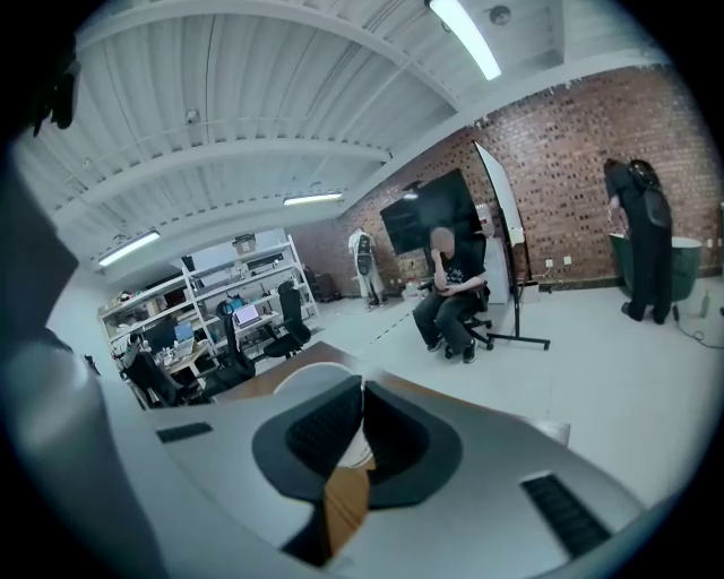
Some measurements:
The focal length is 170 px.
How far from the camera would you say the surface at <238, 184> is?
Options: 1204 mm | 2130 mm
2130 mm

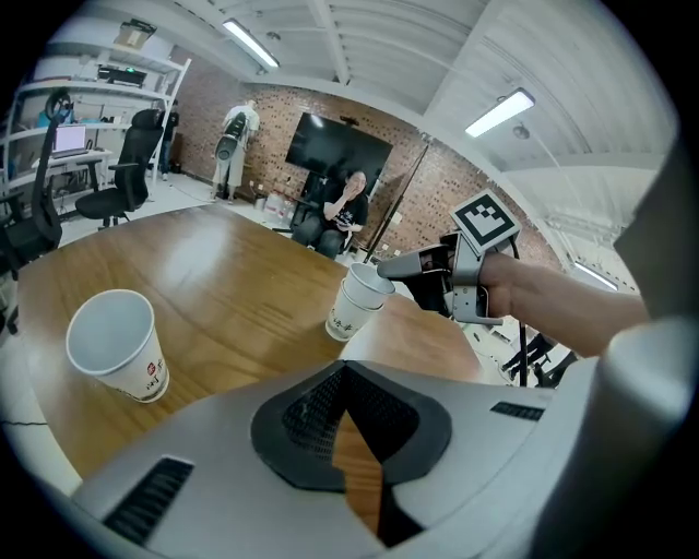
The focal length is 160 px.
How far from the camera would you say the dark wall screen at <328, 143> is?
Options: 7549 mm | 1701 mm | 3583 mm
1701 mm

